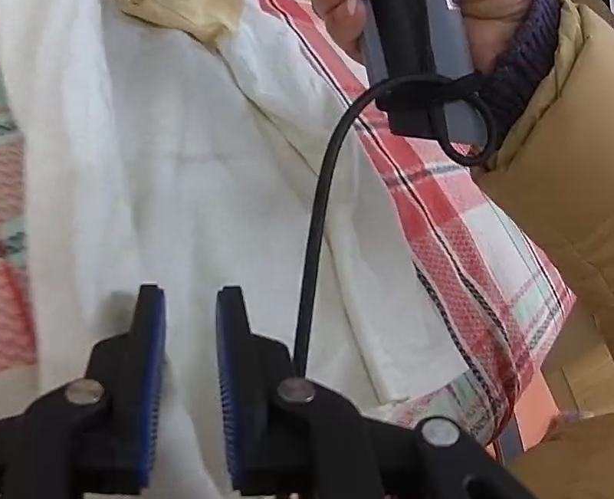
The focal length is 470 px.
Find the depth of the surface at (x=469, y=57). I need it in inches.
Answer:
about 6.9 inches
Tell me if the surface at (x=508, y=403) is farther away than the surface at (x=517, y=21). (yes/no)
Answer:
yes
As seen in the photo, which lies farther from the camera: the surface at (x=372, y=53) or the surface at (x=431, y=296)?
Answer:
the surface at (x=431, y=296)
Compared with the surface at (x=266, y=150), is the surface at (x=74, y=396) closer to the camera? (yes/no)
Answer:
yes
